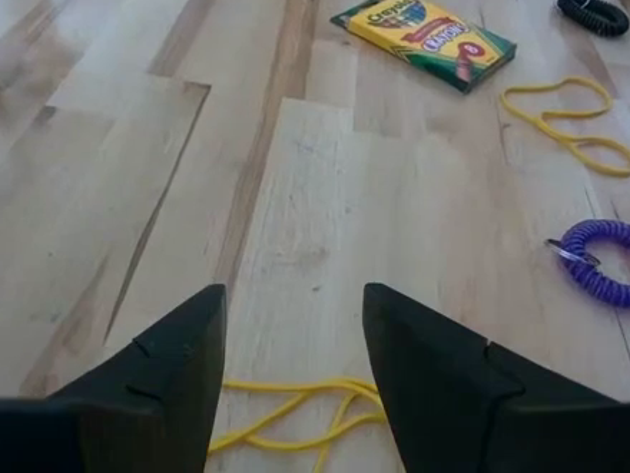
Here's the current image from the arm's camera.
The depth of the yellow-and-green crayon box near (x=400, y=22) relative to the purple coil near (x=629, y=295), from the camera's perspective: farther.
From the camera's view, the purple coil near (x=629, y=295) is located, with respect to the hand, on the right.
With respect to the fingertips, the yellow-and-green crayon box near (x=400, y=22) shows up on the right side of the frame.
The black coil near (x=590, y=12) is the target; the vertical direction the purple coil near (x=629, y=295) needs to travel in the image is up.
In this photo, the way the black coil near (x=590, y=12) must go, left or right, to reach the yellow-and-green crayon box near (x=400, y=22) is left.
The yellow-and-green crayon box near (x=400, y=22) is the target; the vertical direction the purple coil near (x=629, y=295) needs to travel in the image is up.
